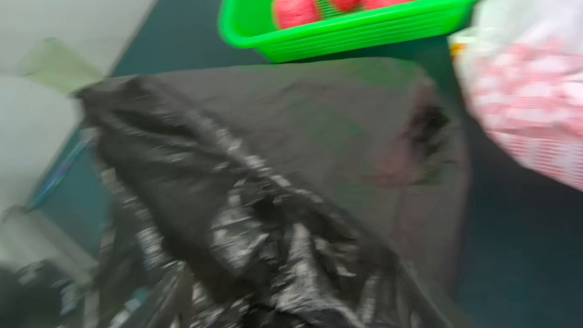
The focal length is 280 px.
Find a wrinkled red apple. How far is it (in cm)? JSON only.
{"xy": [294, 4], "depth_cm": 42.3}
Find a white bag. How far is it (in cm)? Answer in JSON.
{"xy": [568, 63], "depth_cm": 24.8}
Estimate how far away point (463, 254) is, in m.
0.287
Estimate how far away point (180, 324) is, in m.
0.096
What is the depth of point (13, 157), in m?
0.580
